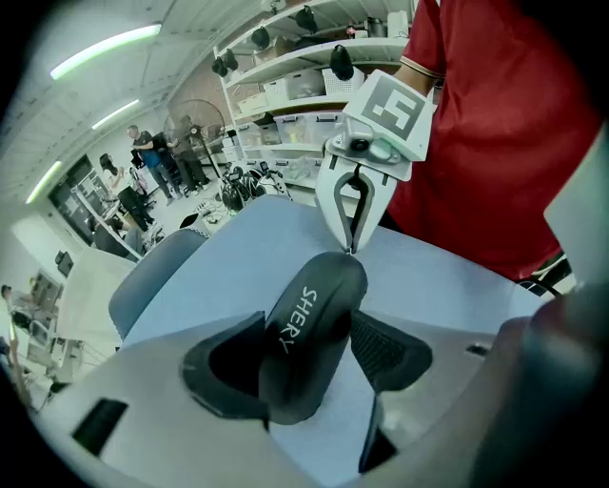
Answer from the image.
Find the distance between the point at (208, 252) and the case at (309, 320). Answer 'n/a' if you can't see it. roughly 20.9cm
